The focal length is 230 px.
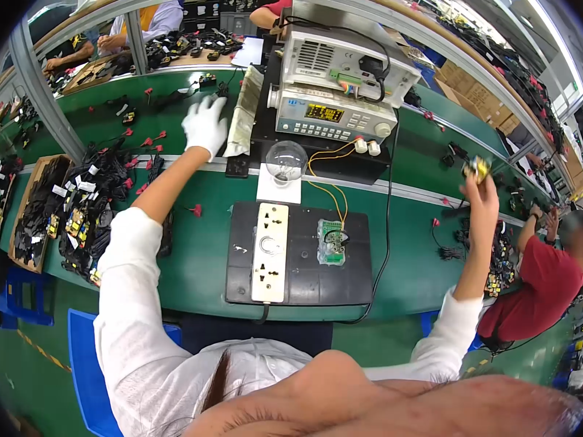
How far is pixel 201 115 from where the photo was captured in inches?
16.28

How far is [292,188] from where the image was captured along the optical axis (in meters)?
0.452

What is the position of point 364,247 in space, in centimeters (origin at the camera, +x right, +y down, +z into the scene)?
(14.9, 5.8, 43.9)

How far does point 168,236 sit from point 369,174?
1.551 ft

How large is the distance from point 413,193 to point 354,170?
0.191m

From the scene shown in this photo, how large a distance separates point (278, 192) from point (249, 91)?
0.330 metres

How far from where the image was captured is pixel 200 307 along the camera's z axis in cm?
41.0

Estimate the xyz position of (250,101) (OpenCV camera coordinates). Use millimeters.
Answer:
(-110, -310, 528)

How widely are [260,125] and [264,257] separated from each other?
0.249 metres

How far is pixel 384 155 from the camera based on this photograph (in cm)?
45.7

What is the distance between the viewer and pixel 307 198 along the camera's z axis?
17.68 inches

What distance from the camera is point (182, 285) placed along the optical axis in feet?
1.367

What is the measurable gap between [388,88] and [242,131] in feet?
1.067

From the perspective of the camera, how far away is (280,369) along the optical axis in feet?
0.891

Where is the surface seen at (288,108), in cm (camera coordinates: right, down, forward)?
(-0.6, -18.4, 34.3)

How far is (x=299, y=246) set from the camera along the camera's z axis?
414mm

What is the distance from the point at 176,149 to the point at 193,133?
0.343 feet

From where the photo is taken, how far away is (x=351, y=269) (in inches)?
16.35

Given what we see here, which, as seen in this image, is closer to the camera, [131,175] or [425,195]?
[131,175]
